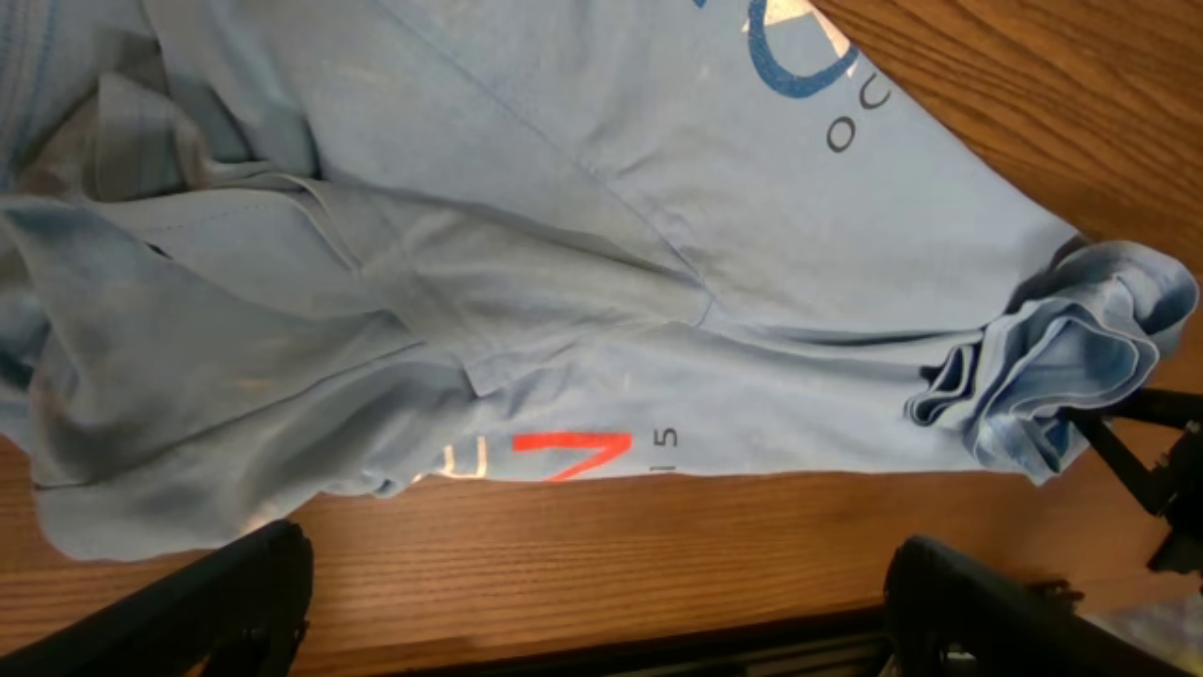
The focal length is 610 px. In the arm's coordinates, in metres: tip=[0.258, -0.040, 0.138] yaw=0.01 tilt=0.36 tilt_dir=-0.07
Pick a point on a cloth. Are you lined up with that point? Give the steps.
Cloth: at (512, 237)
Spot straight below the gripper: (463, 268)
Offset right in the image ≈ 0.018 m
Offset up in the image ≈ 0.008 m
Image right, in the arm's axes = (cos(yaw), sin(yaw)) = (cos(0.01), sin(0.01)) = (1.000, 0.010)
Image up, in the arm's axes = (-sin(yaw), cos(yaw)) = (-0.010, 1.000)
Move = offset right * image right + offset up * image up = 0.018 * (1.000, 0.010) + 0.008 * (-0.010, 1.000) = (0.018, 0.008) m
New position = tip + move = (0.258, -0.040) + (0.018, 0.008) = (0.276, -0.032) m
Length of the move = sqrt(0.018^2 + 0.008^2) = 0.01970 m
Lined up (within 0.02 m)? 0.01970 < 0.02, so yes
